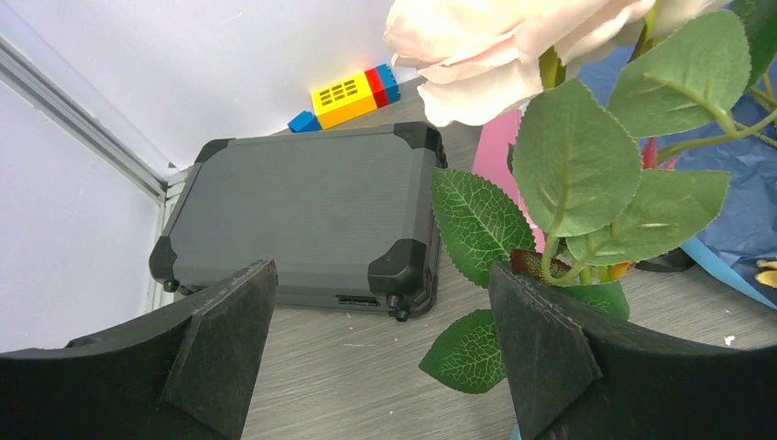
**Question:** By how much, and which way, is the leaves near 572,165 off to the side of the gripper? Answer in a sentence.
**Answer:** Seen from the wrist camera, the leaves near 572,165 are offset from the fingertips by 4.9 centimetres right.

